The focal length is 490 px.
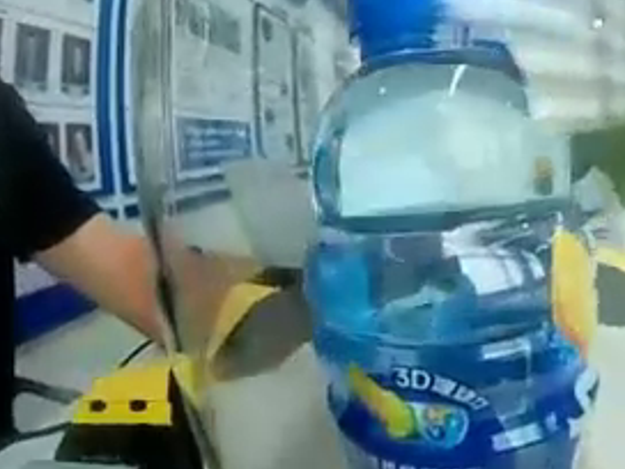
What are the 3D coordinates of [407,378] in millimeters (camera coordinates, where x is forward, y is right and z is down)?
(88, 16, 27)

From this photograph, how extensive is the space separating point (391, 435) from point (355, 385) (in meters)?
0.01

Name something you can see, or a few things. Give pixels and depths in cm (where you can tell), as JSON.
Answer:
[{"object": "clear dome cover", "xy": [460, 97]}, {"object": "Mizone bottle", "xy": [449, 350], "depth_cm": 8.6}]

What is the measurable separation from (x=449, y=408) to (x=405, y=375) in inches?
0.41

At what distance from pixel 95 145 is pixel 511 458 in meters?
2.05

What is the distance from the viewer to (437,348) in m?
0.09

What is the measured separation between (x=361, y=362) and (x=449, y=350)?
18mm

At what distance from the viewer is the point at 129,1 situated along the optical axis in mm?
1960

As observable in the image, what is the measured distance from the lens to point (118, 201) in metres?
2.01

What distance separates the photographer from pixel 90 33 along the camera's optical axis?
175.9 cm

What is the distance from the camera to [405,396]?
0.09 meters

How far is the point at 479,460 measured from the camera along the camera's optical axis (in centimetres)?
8.8

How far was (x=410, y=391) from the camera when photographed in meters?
0.09

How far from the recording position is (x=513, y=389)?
3.35 inches

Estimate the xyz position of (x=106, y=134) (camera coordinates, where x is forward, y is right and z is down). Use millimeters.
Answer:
(1930, -903, -362)
